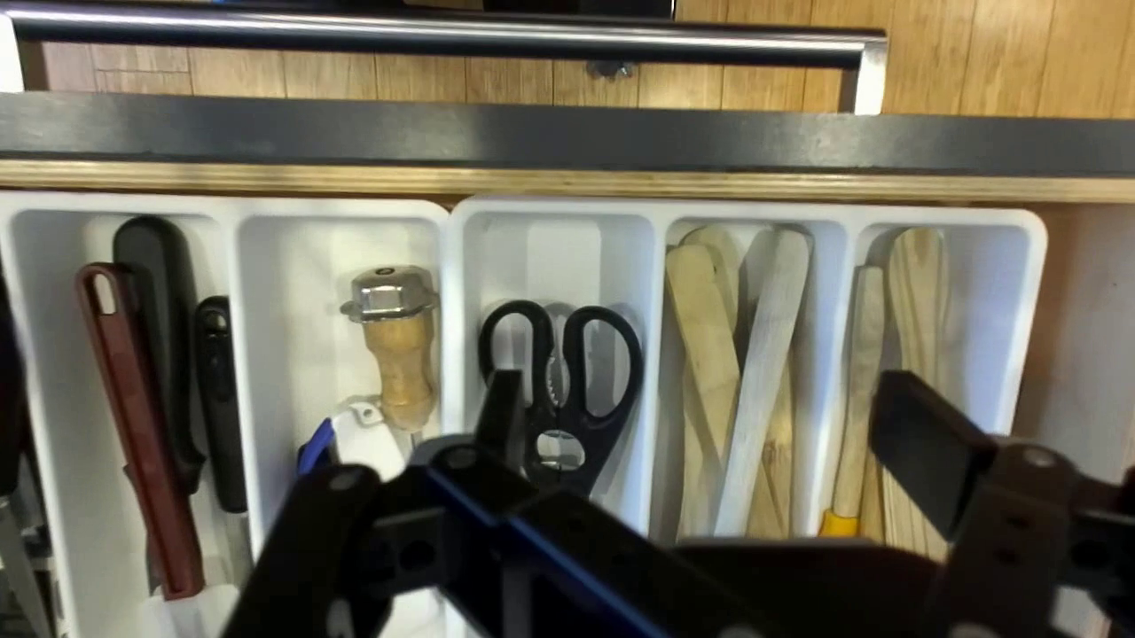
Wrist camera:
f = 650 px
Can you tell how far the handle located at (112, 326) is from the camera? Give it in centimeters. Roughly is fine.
roughly 30 centimeters
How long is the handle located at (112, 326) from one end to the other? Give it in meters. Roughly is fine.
roughly 0.17 meters
